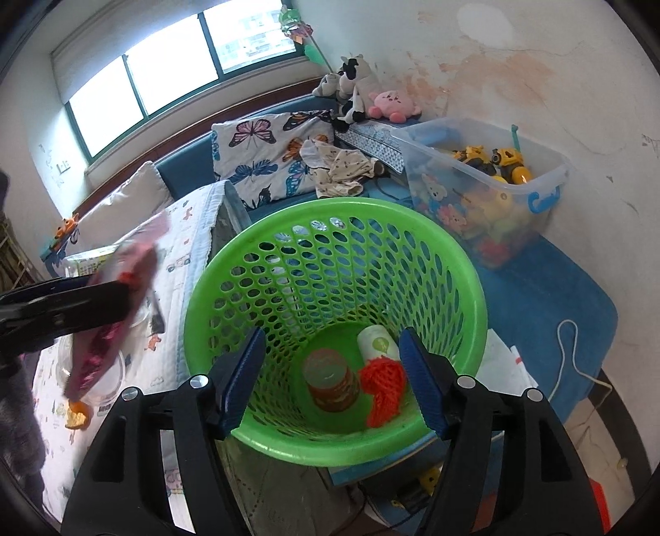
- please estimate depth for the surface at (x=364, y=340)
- Its depth is about 37.6 centimeters.
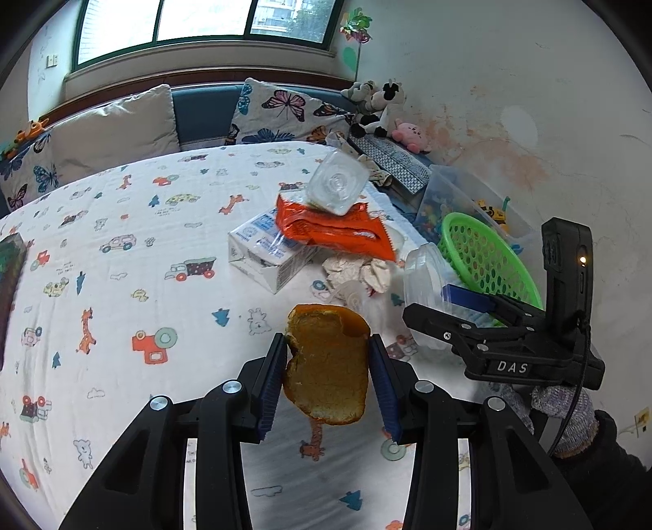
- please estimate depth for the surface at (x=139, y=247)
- Its depth is about 23.5 centimeters.
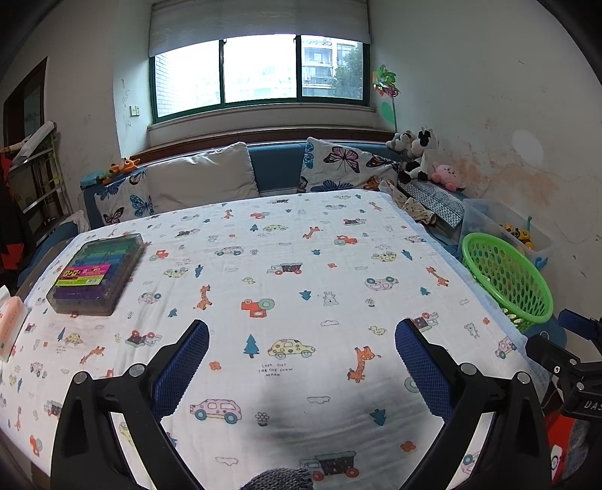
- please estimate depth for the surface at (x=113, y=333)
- Its depth is about 25.0 centimeters.
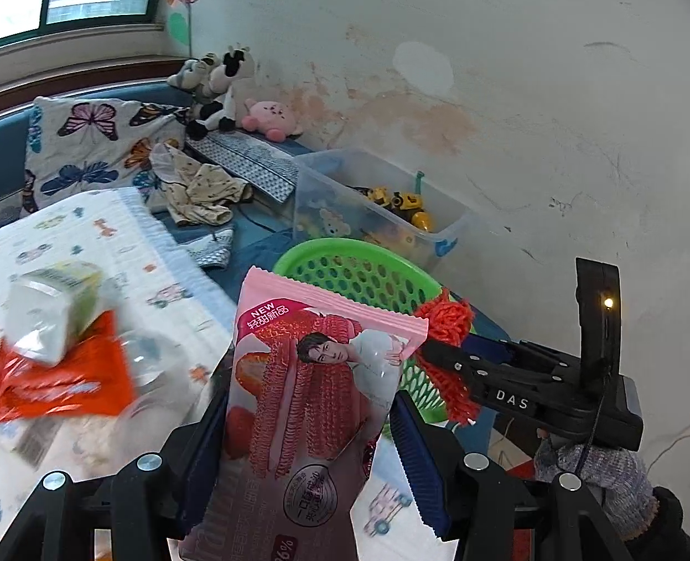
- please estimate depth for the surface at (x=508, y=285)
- Its depth is about 94.2 centimeters.
